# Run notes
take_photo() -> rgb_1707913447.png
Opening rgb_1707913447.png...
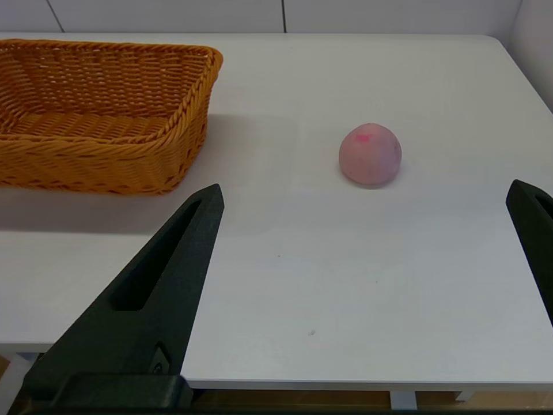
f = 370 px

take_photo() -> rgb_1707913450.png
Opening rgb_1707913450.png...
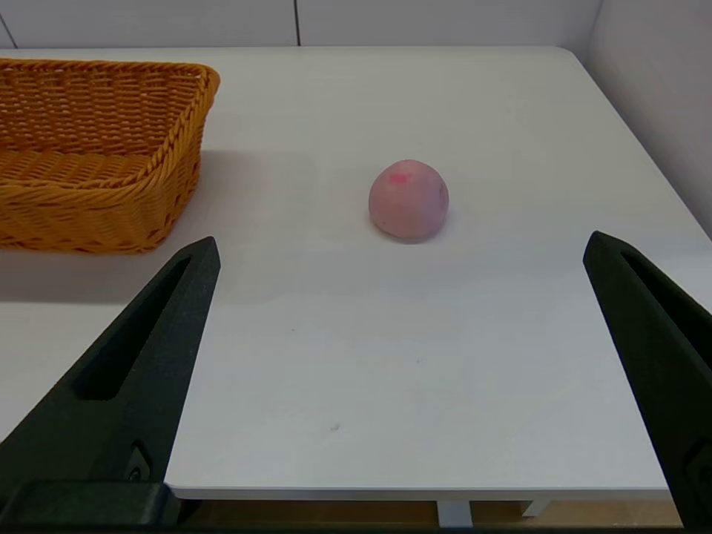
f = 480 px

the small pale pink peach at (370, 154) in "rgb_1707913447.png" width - 0.062 m
